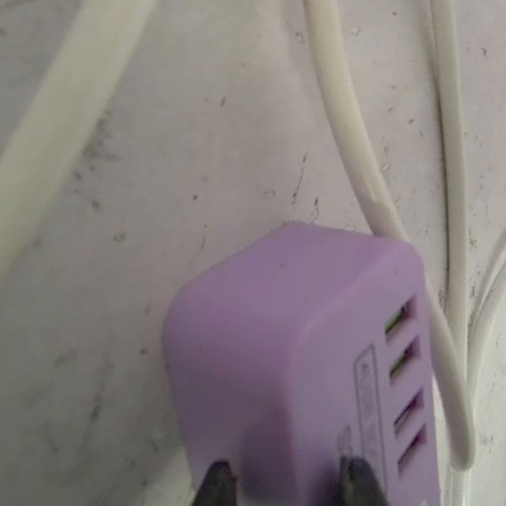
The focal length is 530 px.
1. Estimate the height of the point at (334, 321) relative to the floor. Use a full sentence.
Measured up from the floor, the point at (334, 321) is at 3 cm.
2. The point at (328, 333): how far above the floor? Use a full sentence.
The point at (328, 333) is 3 cm above the floor.
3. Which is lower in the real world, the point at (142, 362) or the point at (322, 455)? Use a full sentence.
The one that's lower is the point at (142, 362).
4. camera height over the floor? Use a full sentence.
The camera is 8 cm above the floor.
